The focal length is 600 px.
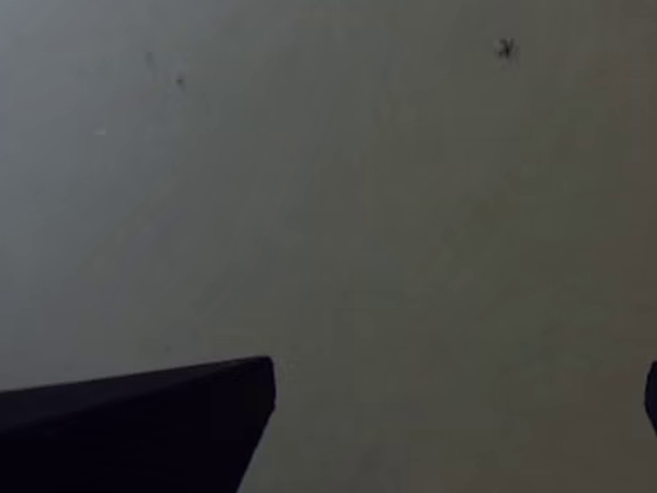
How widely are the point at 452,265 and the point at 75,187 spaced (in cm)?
37.3

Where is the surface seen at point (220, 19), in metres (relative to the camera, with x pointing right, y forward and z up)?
(-0.113, 0.549, 0.218)

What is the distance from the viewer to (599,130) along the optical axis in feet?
1.599

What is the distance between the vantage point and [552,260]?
0.486m

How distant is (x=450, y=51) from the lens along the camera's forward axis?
0.514 m

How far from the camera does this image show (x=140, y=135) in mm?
550

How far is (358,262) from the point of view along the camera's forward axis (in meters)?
0.511

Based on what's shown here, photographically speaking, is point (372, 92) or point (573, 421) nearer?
point (573, 421)

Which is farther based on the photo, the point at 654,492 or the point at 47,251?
the point at 47,251

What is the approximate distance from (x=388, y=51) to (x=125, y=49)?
0.881 feet

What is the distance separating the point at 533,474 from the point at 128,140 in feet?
1.588

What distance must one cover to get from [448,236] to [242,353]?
8.19 inches

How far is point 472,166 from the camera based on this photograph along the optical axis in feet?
1.649

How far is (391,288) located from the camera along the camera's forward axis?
50.5cm

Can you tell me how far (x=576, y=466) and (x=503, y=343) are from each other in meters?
0.133

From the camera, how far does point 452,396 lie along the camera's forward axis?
49.0 cm

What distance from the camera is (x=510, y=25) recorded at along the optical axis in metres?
0.507

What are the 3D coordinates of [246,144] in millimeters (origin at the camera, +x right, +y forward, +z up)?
(-76, 534, 91)

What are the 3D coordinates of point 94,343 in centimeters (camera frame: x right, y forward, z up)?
(-23.1, 54.2, -9.3)

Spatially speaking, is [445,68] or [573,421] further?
[445,68]

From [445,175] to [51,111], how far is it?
0.410 meters
